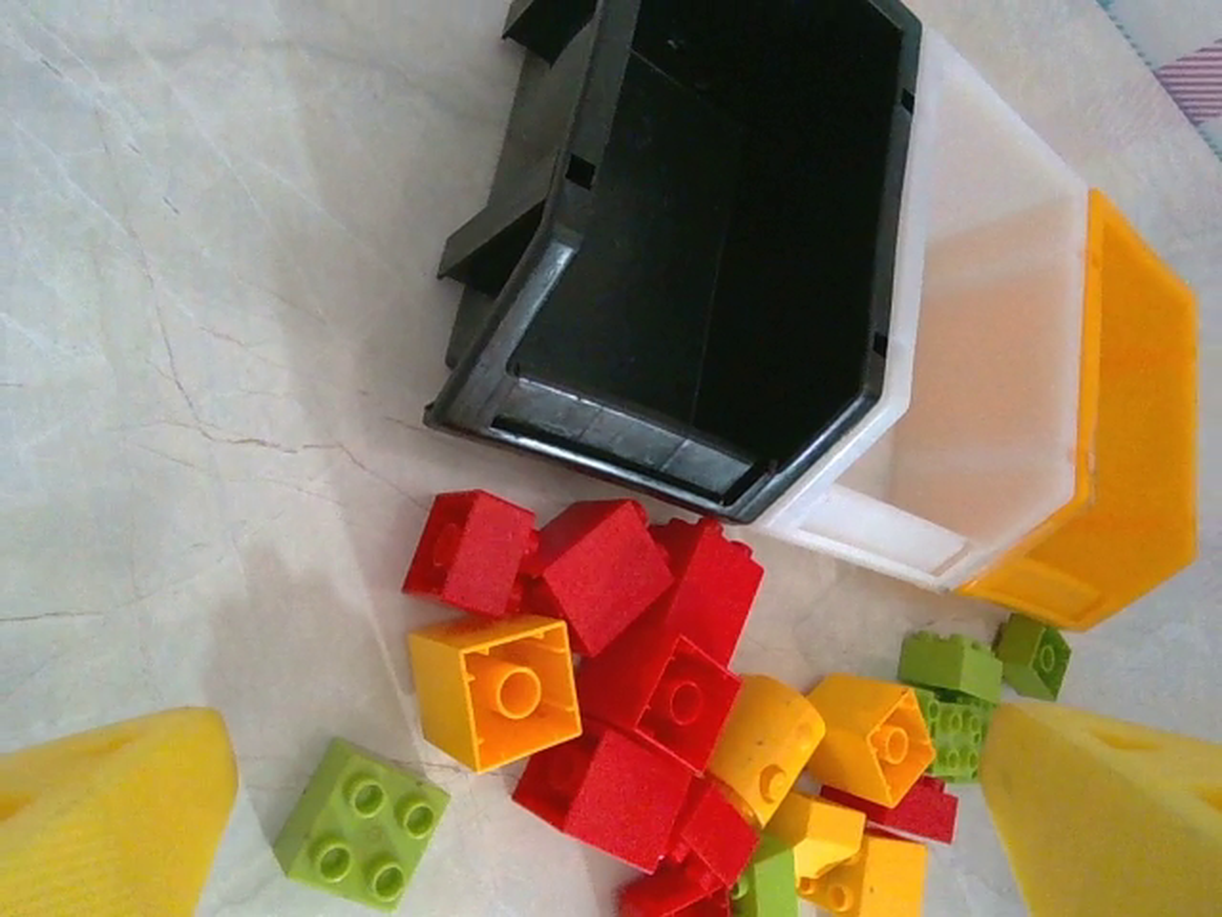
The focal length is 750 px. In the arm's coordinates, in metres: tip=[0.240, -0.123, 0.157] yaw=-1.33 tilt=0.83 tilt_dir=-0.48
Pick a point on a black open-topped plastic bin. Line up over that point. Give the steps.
Black open-topped plastic bin: pixel (676, 258)
Spot straight below the gripper: (307, 645)
Offset right in the picture ≈ 0.127 m
Offset up in the picture ≈ 0.138 m
Picture right, in the arm's axes = (cos(yaw), sin(yaw)) = (cos(-1.33), sin(-1.33)) = (0.238, -0.971)
Picture up, in the arm's axes = (-sin(yaw), cos(yaw)) = (0.971, 0.238)
Move = offset right × picture right + offset up × picture up = 0.127 × (0.238, -0.971) + 0.138 × (0.971, 0.238) = (0.164, -0.090) m
New position = tip + move = (0.240, -0.123) + (0.164, -0.090) = (0.404, -0.213) m
Distance to move = √(0.164² + (-0.090)²) = 0.187 m
Lined up to begin with (within 0.02 m)? 0.187 ≥ 0.02, so no
